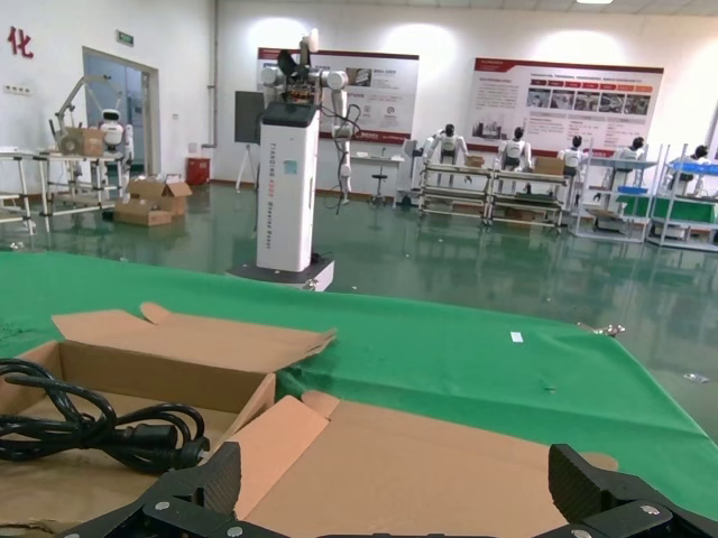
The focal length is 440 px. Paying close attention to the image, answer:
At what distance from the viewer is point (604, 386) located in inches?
22.56

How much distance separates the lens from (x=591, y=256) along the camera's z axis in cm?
479.1

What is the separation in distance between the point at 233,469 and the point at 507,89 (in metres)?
6.919

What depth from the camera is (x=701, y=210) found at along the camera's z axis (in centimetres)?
502.7

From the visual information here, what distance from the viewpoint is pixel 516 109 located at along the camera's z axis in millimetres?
6223

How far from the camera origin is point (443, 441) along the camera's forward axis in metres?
0.429

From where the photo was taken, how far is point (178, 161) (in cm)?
654.9

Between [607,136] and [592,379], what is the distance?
669.3 cm

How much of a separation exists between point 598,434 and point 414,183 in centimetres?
612.7

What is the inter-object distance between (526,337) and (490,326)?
0.199 feet

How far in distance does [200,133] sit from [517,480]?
24.146ft

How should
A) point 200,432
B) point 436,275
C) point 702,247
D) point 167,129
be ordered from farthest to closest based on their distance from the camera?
point 167,129
point 702,247
point 436,275
point 200,432

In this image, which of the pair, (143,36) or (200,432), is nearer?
(200,432)

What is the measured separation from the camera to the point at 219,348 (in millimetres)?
554

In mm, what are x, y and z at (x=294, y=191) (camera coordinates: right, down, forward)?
(-384, -463, 2525)

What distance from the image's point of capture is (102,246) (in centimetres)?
384.0

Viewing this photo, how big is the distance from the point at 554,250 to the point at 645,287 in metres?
1.162

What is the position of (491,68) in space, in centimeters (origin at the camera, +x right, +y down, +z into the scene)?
(184.0, -286.2, 615.8)

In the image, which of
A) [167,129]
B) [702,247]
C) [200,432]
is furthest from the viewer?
[167,129]

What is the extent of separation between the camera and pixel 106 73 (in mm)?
5404

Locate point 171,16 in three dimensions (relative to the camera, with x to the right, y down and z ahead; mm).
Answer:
(-2626, -3529, 5998)

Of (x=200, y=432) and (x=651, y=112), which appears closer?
(x=200, y=432)
